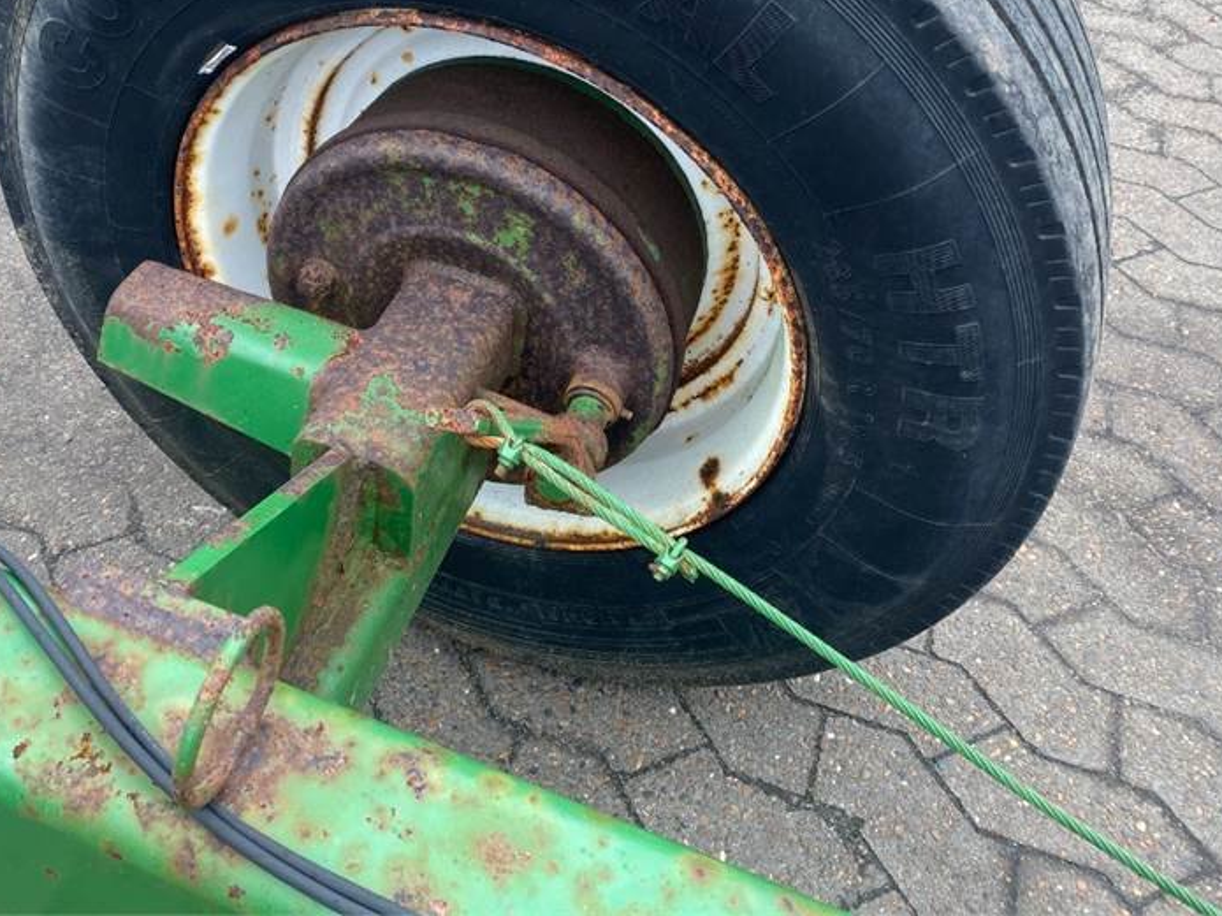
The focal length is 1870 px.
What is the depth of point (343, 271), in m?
1.57
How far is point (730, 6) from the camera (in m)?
1.34
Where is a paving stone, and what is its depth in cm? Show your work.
Location: (751, 828)
Opposite edges: (633, 777), (876, 885)
Size in the image = √((876 − 633)² + (885 − 777)²) = 266 px
Physical size ≈ 25.3 cm
Depth = focal length × physical size ÷ size in the image = 1870 × 25.3 ÷ 266 = 177.9 cm
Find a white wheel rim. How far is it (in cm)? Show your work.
Location: (727, 319)
Opposite edges: (208, 60), (786, 438)
Size in the image = √((786 − 208)² + (438 − 60)²) = 691 px
Physical size ≈ 62.4 cm
Depth = focal length × physical size ÷ size in the image = 1870 × 62.4 ÷ 691 = 168.9 cm
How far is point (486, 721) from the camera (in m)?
1.85
